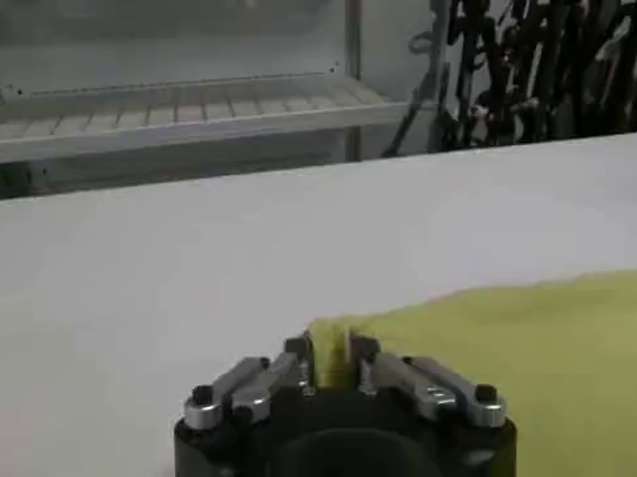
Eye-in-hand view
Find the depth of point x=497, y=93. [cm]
Approximately 100.8 cm.
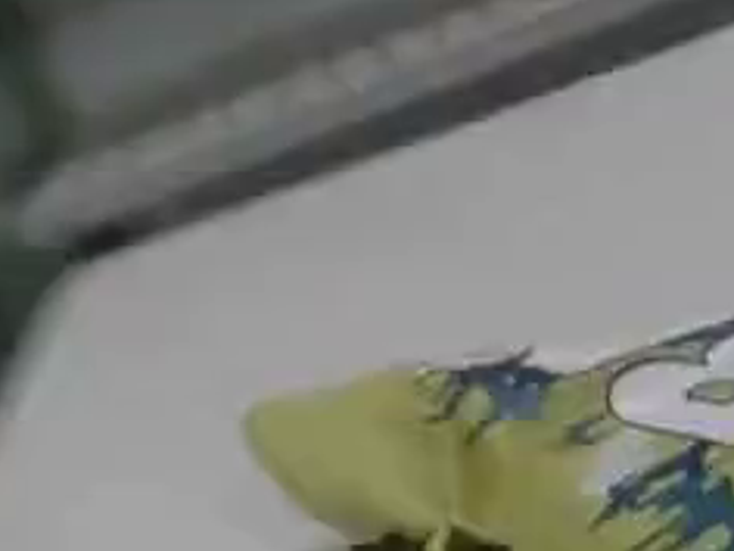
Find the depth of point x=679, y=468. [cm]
Approximately 28.9 cm.
